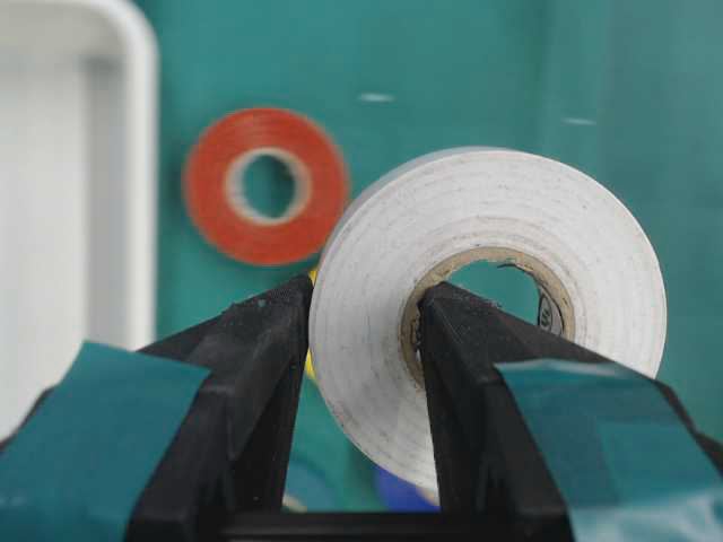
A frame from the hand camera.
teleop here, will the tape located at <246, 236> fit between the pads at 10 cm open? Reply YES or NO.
YES.
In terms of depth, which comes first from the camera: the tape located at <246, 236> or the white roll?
The white roll is closer to the camera.
